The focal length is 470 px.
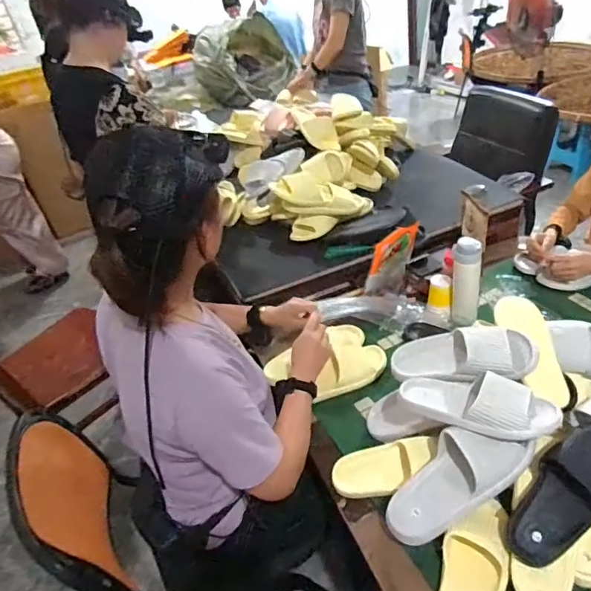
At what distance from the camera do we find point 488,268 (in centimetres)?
132.2

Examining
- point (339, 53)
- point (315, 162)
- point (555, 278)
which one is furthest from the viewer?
point (339, 53)

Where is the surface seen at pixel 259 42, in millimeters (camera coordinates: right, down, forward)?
(-170, -1307, 2543)

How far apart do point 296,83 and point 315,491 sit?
1986 millimetres

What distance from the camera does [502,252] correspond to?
4.592 ft

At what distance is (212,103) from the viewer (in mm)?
2587

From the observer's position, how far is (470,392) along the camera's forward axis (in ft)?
2.527

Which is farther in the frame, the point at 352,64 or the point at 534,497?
the point at 352,64

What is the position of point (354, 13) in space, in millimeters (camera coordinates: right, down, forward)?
(274, -1238, 2108)

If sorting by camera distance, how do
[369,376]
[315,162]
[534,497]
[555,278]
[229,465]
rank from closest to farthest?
[534,497] < [229,465] < [369,376] < [555,278] < [315,162]

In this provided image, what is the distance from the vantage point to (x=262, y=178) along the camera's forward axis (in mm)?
1472

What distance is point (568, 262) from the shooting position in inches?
44.40

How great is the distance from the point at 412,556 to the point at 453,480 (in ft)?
0.434

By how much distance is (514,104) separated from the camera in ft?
5.387

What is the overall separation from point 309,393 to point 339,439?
119 mm

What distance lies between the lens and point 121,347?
78.6cm

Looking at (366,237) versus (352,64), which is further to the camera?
(352,64)

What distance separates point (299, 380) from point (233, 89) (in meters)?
1.999

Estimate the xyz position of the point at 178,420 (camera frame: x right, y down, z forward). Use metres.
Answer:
(-0.178, 0.197, 0.768)

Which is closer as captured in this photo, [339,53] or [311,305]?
[311,305]

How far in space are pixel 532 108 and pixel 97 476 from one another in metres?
1.734

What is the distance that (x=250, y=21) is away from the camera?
95.88 inches

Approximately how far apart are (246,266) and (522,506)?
93.9cm
